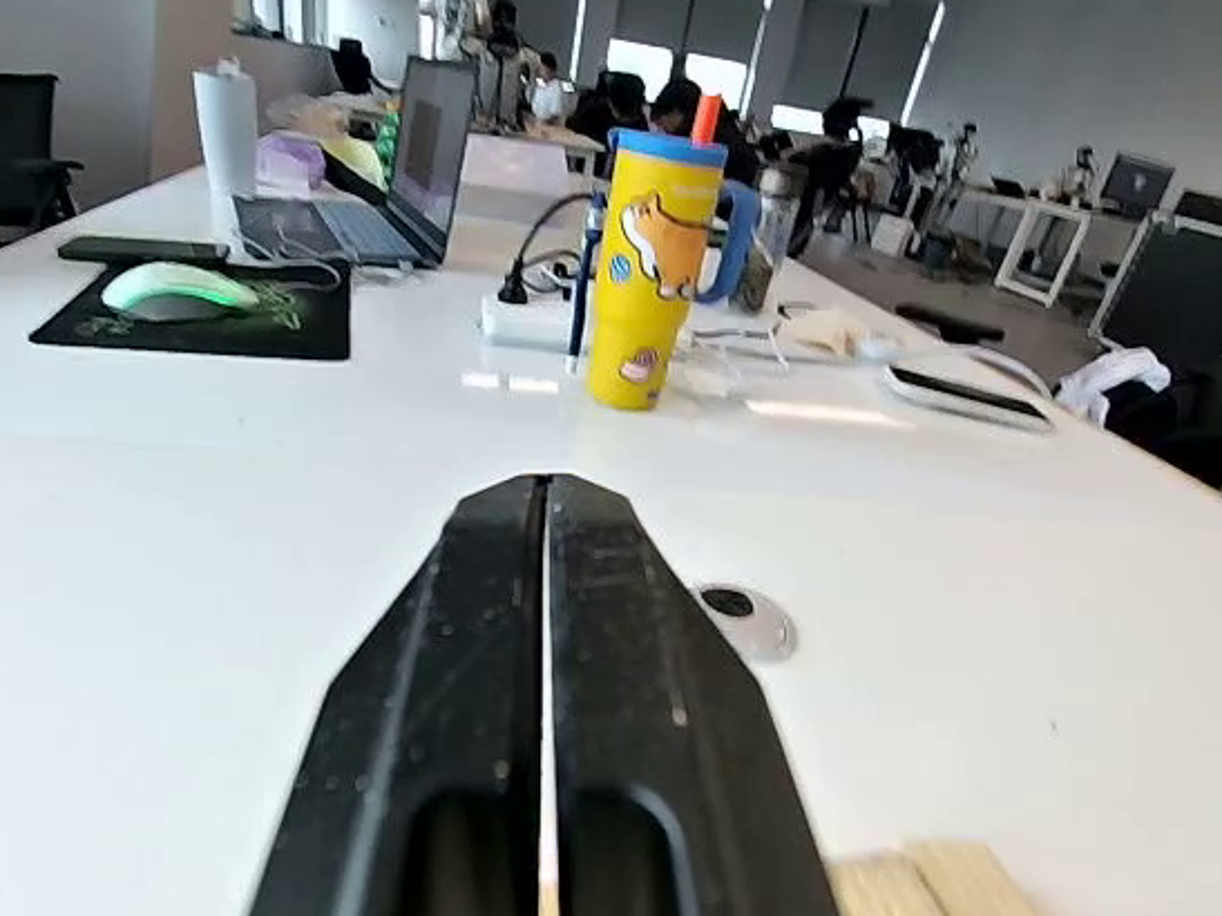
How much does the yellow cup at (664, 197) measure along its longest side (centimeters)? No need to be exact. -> 21 centimeters
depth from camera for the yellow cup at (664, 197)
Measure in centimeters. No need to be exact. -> 50 centimeters
